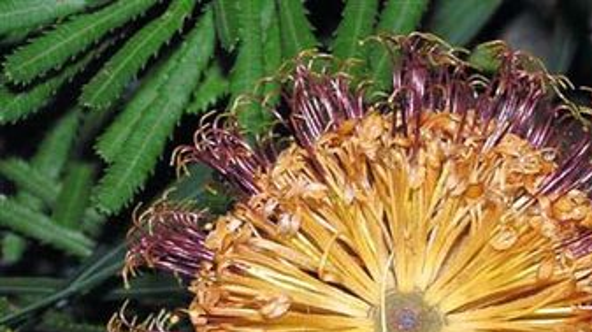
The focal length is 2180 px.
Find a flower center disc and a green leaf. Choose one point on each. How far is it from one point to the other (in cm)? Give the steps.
Flower center disc: pixel (408, 329), depth: about 25.6 cm
Green leaf: pixel (157, 122), depth: about 27.4 cm
Offset in the image plane: about 4.1 cm
Depth offset = 27.4 - 25.6 = 1.8 cm
Distance = sqrt(offset in the image plane^2 + depth offset^2) = sqrt(4.1^2 + 1.8^2) = 4.5 cm
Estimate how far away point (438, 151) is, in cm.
25.6
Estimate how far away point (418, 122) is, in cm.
25.9
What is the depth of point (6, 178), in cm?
30.8
